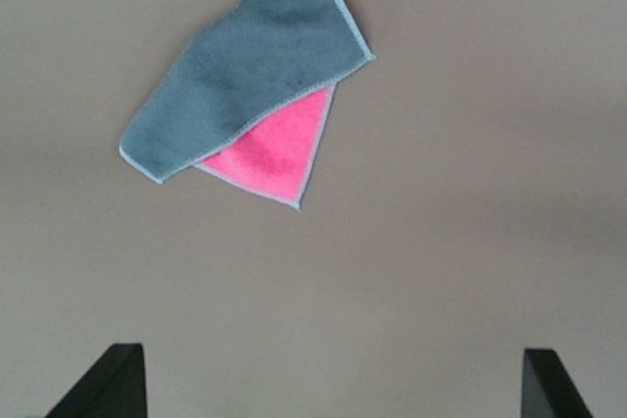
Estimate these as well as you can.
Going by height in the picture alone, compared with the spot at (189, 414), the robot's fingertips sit higher.
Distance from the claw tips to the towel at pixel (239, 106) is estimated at 42.0 centimeters.
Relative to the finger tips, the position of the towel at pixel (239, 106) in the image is higher.
